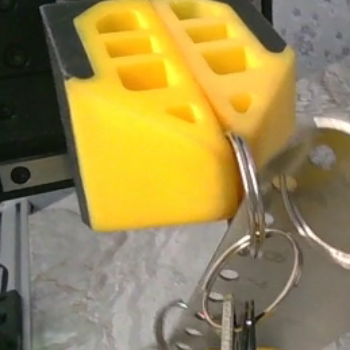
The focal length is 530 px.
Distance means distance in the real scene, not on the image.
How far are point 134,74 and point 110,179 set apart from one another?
0.073 ft

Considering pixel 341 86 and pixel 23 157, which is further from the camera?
pixel 341 86

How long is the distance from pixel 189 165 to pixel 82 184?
0.093 ft

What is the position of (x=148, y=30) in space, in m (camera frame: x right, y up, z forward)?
(-0.006, 0.033, 0.123)

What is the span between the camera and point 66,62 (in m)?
0.11

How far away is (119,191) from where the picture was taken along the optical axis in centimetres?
10.9

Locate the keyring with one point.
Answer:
[252, 187]

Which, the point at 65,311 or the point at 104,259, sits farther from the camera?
the point at 104,259

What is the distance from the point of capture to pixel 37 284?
2.064ft

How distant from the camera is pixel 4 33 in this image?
5.85 inches

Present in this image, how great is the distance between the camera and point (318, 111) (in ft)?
2.25

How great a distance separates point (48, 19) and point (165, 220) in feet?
0.19

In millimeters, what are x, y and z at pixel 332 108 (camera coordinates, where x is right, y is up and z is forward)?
(207, 87, 673)

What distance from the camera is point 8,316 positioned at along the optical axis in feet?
1.93

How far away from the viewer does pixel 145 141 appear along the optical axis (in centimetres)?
10.0

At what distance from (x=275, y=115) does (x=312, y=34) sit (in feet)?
2.50

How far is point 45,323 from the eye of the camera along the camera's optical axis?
56.7 cm

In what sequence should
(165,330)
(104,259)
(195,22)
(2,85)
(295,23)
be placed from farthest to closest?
(295,23) > (104,259) > (165,330) > (2,85) > (195,22)
